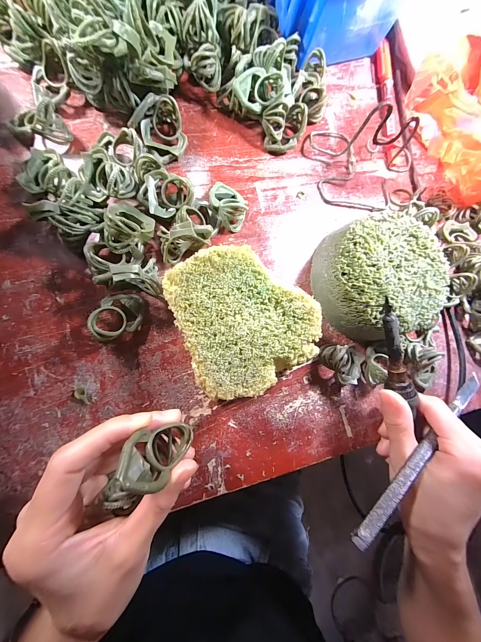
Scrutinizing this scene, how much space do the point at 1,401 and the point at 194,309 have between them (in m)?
0.15

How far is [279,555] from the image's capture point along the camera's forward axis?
0.959ft

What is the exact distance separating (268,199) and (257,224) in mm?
28

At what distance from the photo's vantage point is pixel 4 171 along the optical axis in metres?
0.18

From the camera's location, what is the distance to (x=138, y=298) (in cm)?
18.4

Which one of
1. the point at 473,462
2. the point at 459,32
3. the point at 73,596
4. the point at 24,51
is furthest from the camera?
the point at 459,32

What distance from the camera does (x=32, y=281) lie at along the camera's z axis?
0.18 meters

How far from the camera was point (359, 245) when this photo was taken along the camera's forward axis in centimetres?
18.5

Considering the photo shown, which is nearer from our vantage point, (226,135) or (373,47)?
(226,135)

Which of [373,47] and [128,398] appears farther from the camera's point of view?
[373,47]

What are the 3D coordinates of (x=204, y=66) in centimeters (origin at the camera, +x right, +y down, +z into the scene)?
(-2.9, -20.7, 19.2)

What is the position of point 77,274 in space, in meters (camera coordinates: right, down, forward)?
(-0.126, -0.036, 0.182)

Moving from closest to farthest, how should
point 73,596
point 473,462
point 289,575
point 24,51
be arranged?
point 73,596 → point 473,462 → point 24,51 → point 289,575

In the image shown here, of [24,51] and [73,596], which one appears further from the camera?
[24,51]

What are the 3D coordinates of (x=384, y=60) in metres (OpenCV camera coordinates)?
(0.154, -0.279, 0.252)

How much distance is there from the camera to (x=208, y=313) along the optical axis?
0.516 ft

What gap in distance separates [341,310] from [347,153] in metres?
0.17

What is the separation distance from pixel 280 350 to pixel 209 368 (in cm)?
5.1

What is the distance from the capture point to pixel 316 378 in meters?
0.21

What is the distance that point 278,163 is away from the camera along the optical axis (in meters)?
0.23

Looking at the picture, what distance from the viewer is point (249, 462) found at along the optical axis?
19.2 cm

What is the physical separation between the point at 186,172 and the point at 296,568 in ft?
1.55

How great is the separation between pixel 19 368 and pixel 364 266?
0.867 feet
